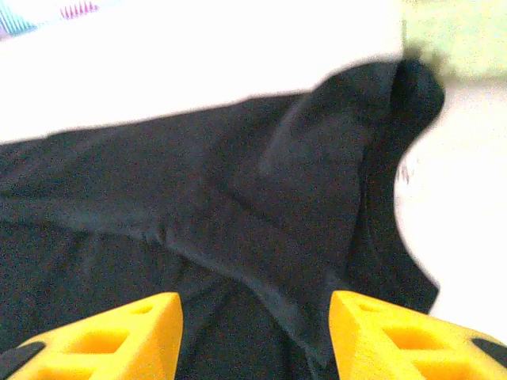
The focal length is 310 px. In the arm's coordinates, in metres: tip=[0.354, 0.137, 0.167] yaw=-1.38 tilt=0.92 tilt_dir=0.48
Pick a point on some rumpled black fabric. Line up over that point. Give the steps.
Rumpled black fabric: at (198, 198)
Going straight down, the gripper lands at: (327, 317)
Gap right in the picture ~ -0.109 m
Gap up in the picture ~ 0.107 m
Picture right, in the arm's axes = (cos(yaw), sin(yaw)) = (cos(-1.38), sin(-1.38)) = (0.190, -0.982)
Picture up, in the arm's axes = (-sin(yaw), cos(yaw)) = (0.982, 0.190)
Move = gap right * picture right + gap up * picture up = -0.109 * (0.190, -0.982) + 0.107 * (0.982, 0.190) = (0.084, 0.127) m
New position = tip + move = (0.354, 0.137) + (0.084, 0.127) = (0.438, 0.264) m
Length of the move = sqrt(0.084**2 + 0.127**2) = 0.152 m
Already lined up (within 0.02 m)? 0.152 >= 0.02, so no
